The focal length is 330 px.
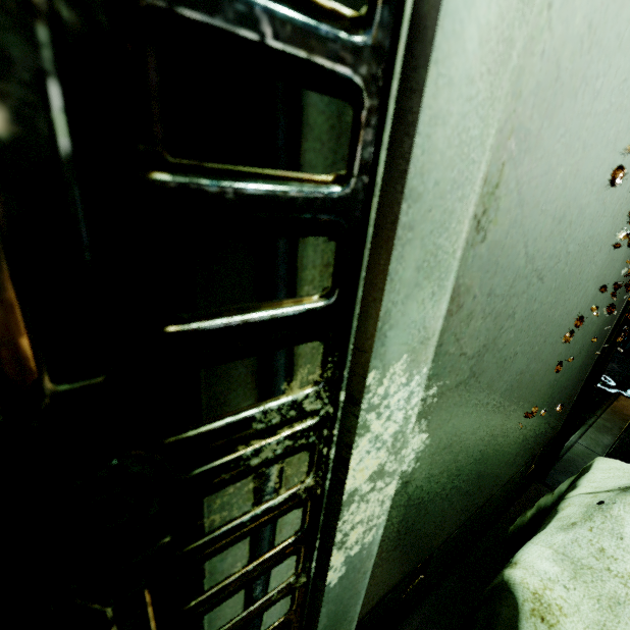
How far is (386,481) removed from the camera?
2.02 feet

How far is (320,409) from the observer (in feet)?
1.50

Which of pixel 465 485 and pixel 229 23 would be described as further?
pixel 465 485

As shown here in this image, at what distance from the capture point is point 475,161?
0.40m

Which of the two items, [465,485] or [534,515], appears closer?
[465,485]

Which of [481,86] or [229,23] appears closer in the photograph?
[229,23]

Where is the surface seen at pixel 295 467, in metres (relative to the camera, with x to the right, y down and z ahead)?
(-0.03, 0.23, 0.48)

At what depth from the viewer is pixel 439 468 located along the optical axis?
857 millimetres

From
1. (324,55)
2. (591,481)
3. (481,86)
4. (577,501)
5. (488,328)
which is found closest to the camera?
(324,55)

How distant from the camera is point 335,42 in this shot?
28cm

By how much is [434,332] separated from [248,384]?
0.30 m

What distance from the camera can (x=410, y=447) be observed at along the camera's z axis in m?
0.69

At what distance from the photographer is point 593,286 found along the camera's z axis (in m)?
1.07

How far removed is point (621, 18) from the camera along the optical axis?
0.53 meters

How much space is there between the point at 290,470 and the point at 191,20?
0.49m

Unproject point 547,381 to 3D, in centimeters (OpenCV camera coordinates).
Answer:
(87, 25, 121)

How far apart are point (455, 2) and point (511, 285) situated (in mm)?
524

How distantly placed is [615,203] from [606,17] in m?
0.54

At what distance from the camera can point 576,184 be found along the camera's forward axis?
0.67m

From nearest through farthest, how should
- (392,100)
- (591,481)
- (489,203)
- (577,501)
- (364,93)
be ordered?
(364,93), (392,100), (489,203), (577,501), (591,481)

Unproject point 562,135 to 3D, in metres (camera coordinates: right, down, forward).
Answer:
(0.42, -0.31, 0.56)

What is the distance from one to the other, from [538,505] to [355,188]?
1635mm

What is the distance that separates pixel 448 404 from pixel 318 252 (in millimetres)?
540
